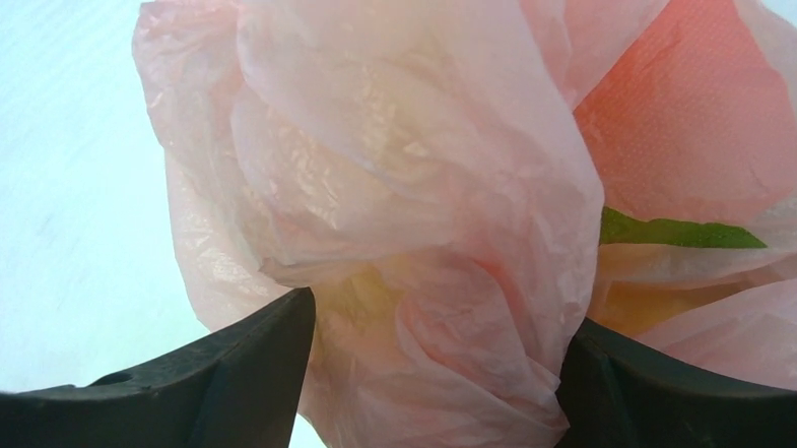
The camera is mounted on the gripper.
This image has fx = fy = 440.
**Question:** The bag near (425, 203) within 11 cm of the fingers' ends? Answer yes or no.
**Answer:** yes

